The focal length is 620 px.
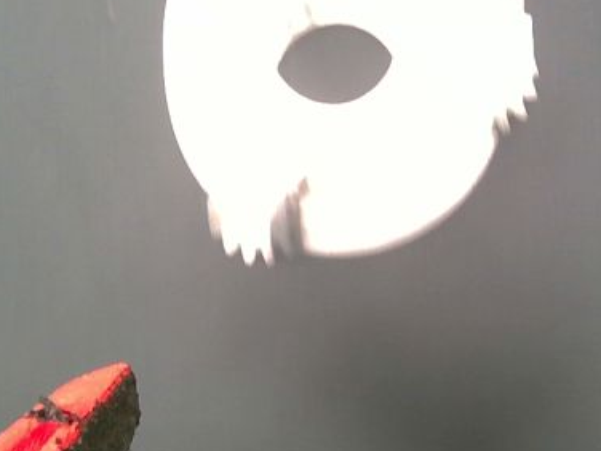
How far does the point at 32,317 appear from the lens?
0.878 feet

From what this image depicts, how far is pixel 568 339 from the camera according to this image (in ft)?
0.82

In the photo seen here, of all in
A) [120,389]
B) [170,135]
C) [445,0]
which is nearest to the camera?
[120,389]

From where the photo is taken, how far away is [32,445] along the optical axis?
0.08 meters

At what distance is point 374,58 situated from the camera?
0.25 meters

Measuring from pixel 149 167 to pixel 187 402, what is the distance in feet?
0.32

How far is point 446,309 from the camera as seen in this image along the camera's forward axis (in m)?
0.25

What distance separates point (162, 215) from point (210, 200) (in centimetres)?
2.1

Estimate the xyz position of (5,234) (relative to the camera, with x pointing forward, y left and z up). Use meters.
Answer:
(0.267, 0.119, -0.004)

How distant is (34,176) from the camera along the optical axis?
265mm

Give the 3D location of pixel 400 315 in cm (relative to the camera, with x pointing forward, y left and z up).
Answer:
(25.3, -4.2, -3.8)

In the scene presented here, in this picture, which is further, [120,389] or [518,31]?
[518,31]

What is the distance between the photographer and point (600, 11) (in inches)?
9.07

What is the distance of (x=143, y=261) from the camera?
10.20 inches

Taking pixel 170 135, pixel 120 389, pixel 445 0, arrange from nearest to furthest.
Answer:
1. pixel 120 389
2. pixel 445 0
3. pixel 170 135

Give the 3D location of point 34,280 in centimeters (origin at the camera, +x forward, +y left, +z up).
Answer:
(26.7, 10.7, -2.2)

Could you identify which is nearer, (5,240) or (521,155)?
(521,155)

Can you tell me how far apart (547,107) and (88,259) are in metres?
0.20

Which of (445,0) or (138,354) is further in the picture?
(138,354)

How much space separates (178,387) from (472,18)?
0.19m

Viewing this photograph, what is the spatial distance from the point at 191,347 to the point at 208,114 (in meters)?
0.10

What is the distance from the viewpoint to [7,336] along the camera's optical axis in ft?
0.88

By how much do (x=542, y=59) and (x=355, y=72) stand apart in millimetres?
76
